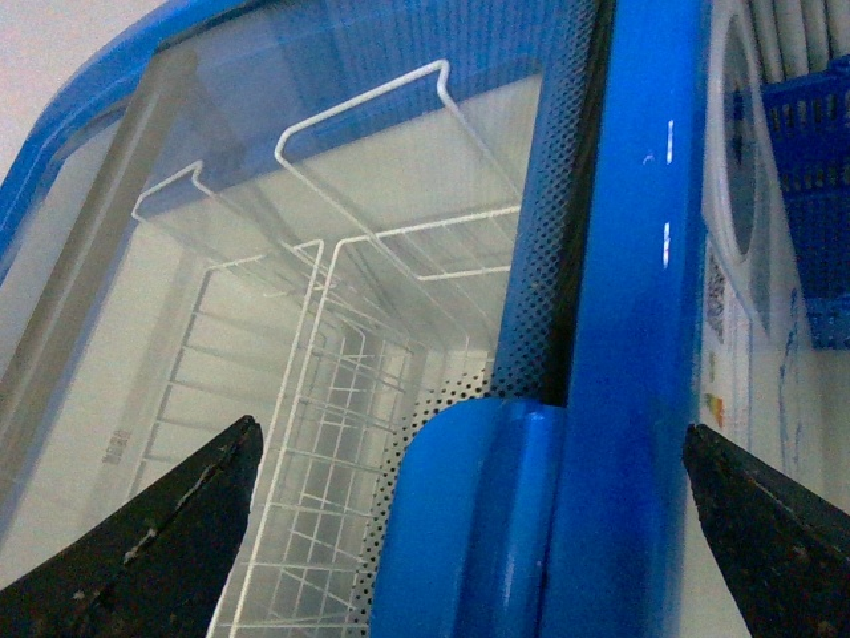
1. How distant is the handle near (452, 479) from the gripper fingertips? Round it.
0.03 meters.
